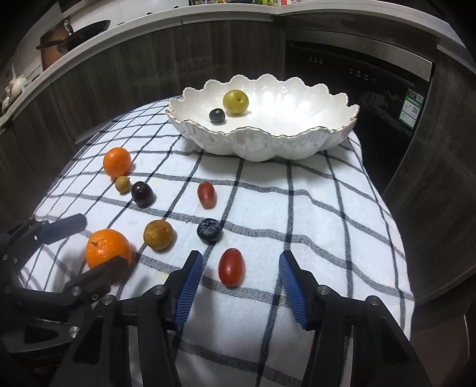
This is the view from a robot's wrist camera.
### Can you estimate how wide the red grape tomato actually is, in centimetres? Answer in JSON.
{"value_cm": 2.0}

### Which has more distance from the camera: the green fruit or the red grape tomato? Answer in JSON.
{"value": "green fruit"}

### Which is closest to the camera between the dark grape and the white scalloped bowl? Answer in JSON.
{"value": "white scalloped bowl"}

